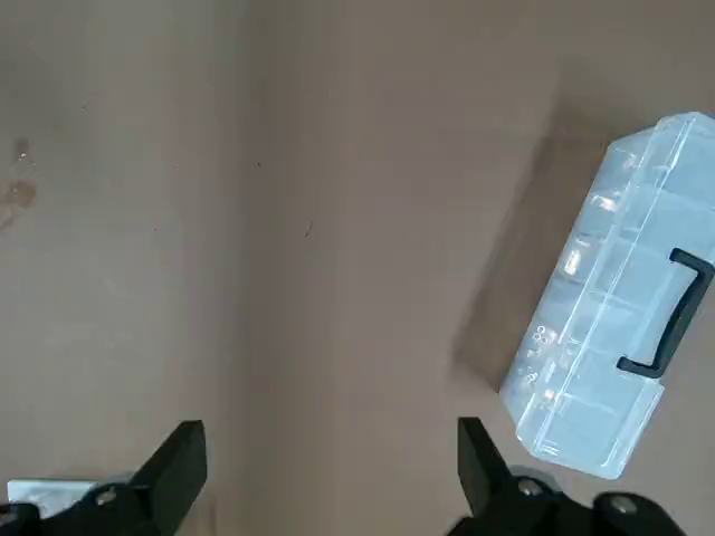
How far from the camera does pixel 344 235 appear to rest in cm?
53.6

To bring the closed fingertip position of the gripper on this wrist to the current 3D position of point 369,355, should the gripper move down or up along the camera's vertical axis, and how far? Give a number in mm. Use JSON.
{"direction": "down", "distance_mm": 56}

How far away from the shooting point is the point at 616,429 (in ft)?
1.47

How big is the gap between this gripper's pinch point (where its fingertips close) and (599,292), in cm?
37.6

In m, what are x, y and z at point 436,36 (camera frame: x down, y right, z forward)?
(-0.271, 0.090, 0.498)

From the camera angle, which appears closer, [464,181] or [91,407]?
[464,181]

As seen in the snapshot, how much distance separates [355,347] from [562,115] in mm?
376

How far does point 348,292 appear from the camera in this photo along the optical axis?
546 millimetres

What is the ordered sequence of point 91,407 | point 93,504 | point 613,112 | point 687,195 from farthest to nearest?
point 91,407
point 613,112
point 687,195
point 93,504

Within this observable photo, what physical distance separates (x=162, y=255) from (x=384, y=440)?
37.7cm

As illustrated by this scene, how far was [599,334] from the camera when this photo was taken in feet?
1.43

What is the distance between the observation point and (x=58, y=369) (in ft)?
1.89

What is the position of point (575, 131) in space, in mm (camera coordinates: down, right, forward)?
(-164, 256, 508)

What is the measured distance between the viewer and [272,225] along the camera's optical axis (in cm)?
53.7

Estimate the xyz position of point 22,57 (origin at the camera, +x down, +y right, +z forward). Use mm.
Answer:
(-256, -405, 519)

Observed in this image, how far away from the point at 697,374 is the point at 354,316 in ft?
1.45

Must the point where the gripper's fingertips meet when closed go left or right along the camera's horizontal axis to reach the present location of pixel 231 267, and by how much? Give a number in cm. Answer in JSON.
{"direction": "left", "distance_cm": 15.2}

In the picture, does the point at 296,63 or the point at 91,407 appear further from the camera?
the point at 91,407

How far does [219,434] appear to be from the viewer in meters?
0.58

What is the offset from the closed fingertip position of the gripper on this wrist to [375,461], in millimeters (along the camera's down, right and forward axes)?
(204, 31, 424)

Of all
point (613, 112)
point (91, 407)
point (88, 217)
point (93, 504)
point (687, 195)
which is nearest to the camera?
point (93, 504)

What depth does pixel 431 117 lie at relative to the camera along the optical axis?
0.51 m

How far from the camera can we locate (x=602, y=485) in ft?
1.88

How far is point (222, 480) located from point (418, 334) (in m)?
0.34

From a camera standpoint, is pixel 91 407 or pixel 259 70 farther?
pixel 91 407

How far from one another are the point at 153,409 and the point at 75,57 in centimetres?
45.3

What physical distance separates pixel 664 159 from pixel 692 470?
0.43m
